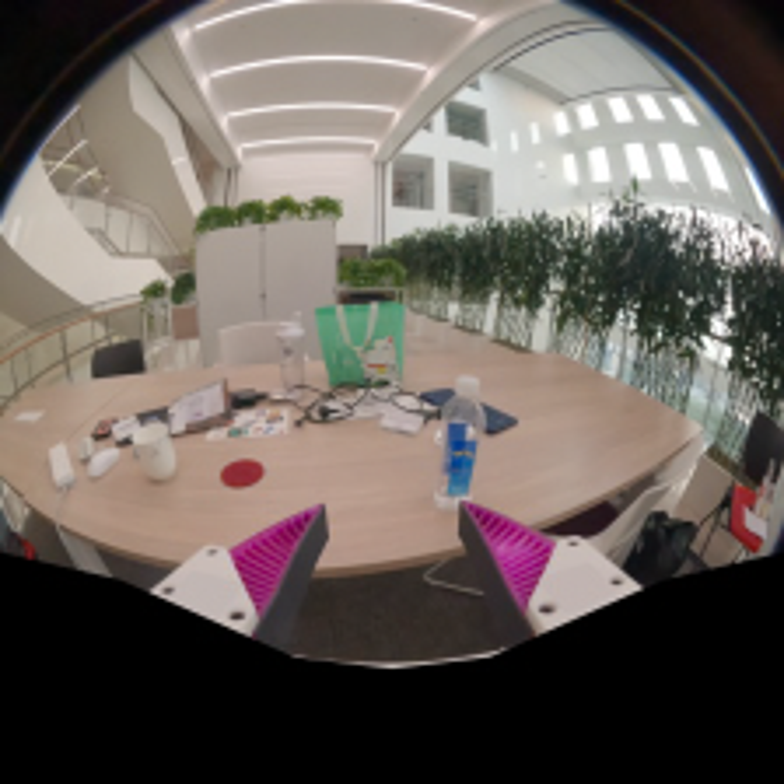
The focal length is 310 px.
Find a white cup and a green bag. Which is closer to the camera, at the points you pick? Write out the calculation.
White cup: pixel (155, 456), depth ≈ 41.5 cm
Green bag: pixel (362, 344), depth ≈ 90.7 cm
Compare the depths: 41.5 < 90.7
Answer: white cup
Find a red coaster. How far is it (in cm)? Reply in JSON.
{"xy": [243, 470], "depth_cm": 51.5}
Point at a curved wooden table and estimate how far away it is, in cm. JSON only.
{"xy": [351, 509], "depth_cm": 44.6}
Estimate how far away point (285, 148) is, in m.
5.28
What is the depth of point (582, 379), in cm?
112.7
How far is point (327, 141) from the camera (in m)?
5.28
